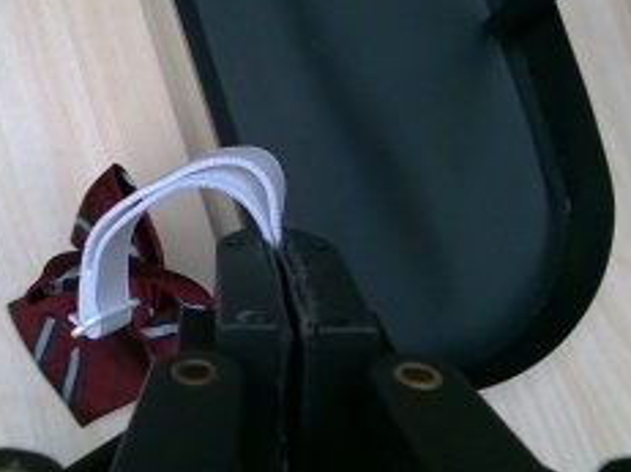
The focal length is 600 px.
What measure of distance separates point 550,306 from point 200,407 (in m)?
0.26

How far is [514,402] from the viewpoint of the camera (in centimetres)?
29.6

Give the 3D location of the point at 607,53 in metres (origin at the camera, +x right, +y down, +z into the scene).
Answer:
(0.138, -0.088, 0.313)

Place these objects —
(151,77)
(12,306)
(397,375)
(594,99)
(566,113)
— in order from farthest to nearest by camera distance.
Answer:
(594,99)
(566,113)
(151,77)
(12,306)
(397,375)

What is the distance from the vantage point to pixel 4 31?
0.25m

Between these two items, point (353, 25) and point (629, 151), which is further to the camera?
point (629, 151)

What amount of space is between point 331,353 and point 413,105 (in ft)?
0.74

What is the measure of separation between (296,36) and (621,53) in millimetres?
159

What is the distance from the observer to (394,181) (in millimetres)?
284

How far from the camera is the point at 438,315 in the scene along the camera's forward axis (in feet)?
0.94

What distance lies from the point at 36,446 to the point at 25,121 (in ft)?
0.48

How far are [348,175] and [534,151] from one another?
0.294 ft

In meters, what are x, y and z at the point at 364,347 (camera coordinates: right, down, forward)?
(0.006, 0.014, 0.078)

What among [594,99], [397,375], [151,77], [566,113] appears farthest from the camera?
[594,99]

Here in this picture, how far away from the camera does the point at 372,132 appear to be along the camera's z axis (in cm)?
28.2

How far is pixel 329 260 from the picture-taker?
9.7 cm

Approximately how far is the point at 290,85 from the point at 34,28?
0.396ft

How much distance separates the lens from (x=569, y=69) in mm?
274

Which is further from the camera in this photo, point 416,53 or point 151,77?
point 416,53

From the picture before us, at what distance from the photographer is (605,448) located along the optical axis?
11.99 inches

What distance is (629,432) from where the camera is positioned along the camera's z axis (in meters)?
0.31

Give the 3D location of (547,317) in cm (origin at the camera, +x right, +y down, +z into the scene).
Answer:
(10.2, 3.7, 28.8)
